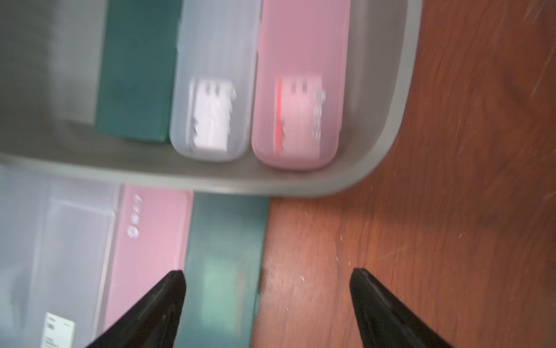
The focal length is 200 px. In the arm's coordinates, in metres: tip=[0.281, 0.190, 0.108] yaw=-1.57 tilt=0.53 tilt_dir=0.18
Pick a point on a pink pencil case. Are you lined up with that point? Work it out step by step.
Pink pencil case: at (304, 29)
Going straight down, the gripper lands at: (281, 234)
Error right in the image ≈ 0.019 m
Error up in the image ≈ 0.163 m
Image right, in the arm's axes = (cos(yaw), sin(yaw)) = (cos(-1.57), sin(-1.57)) = (0.001, -1.000)
Image up, in the arm's axes = (-sin(yaw), cos(yaw)) = (1.000, 0.001)
Move = error right × image right + error up × image up = 0.019 × (0.001, -1.000) + 0.163 × (1.000, 0.001) = (0.163, -0.019) m
Goal = tip + move = (0.281, 0.190) + (0.163, -0.019) = (0.444, 0.171) m
Distance to move = √(0.163² + (-0.019)²) = 0.164 m
Lined up (within 0.02 m)? 0.164 ≥ 0.02, so no
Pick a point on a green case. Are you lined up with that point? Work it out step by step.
Green case: at (134, 106)
Going straight down, the gripper lands at: (281, 234)
Error right in the image ≈ -0.141 m
Error up in the image ≈ 0.112 m
Image right, in the arm's axes = (cos(yaw), sin(yaw)) = (cos(-1.57), sin(-1.57)) = (0.001, -1.000)
Image up, in the arm's axes = (-sin(yaw), cos(yaw)) = (1.000, 0.001)
Move = error right × image right + error up × image up = -0.141 × (0.001, -1.000) + 0.112 × (1.000, 0.001) = (0.112, 0.141) m
Goal = tip + move = (0.281, 0.190) + (0.112, 0.141) = (0.393, 0.331) m
Distance to move = √(0.112² + 0.141²) = 0.180 m
Lined up (within 0.02 m)? 0.180 ≥ 0.02, so no
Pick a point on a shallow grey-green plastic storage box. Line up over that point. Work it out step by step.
Shallow grey-green plastic storage box: at (51, 33)
Going straight down, the gripper lands at: (281, 234)
Error right in the image ≈ -0.255 m
Error up in the image ≈ 0.197 m
Image right, in the arm's axes = (cos(yaw), sin(yaw)) = (cos(-1.57), sin(-1.57)) = (0.001, -1.000)
Image up, in the arm's axes = (-sin(yaw), cos(yaw)) = (1.000, 0.001)
Move = error right × image right + error up × image up = -0.255 × (0.001, -1.000) + 0.197 × (1.000, 0.001) = (0.197, 0.255) m
Goal = tip + move = (0.281, 0.190) + (0.197, 0.255) = (0.478, 0.445) m
Distance to move = √(0.197² + 0.255²) = 0.322 m
Lined up before moving (within 0.02 m)? 0.322 ≥ 0.02, so no
